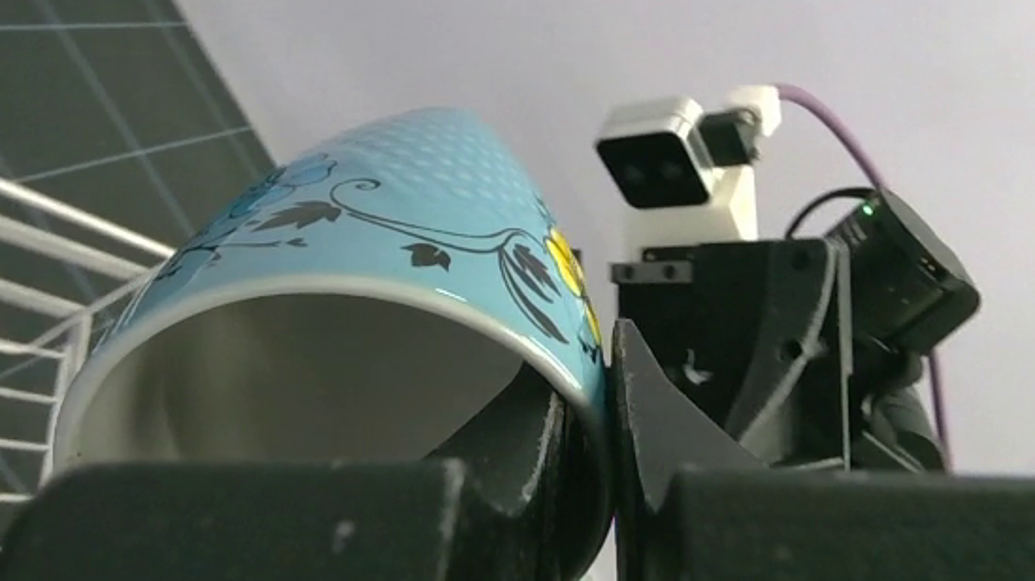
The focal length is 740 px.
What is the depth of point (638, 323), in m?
0.319
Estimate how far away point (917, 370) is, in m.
0.344
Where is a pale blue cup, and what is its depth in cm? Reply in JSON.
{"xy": [383, 282], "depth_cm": 9.9}
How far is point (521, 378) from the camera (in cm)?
11.1
